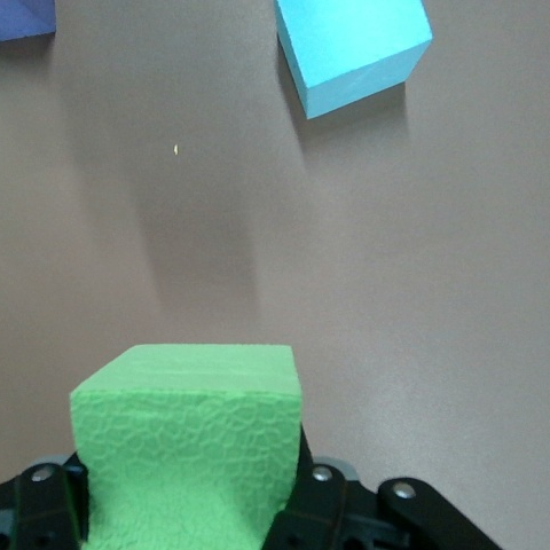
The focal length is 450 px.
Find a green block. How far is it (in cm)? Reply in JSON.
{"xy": [186, 430], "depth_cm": 11.7}
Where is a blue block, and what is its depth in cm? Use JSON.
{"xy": [348, 48], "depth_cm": 20.9}
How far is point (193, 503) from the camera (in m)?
0.12
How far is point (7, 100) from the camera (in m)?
0.30
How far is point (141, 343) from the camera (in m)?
0.30
